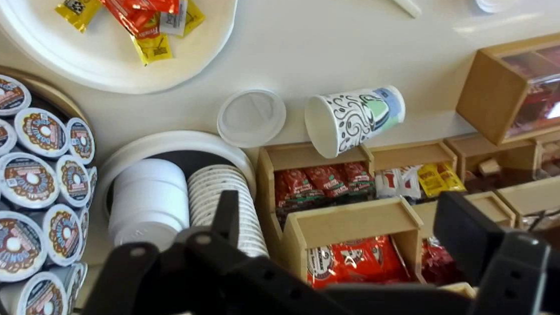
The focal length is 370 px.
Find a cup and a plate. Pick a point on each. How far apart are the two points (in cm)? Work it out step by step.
Cup: pixel (347, 116), depth ≈ 46.3 cm
Plate: pixel (92, 56), depth ≈ 37.8 cm
Difference in the image plane ≈ 28.7 cm
Depth difference = 46.3 - 37.8 = 8.5 cm
Straight-line distance = √(difference in the image plane² + depth difference²) = √(28.7² + 8.5²) = 29.9 cm
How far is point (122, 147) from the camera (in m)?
0.47
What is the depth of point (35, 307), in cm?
24.9
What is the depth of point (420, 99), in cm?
56.3
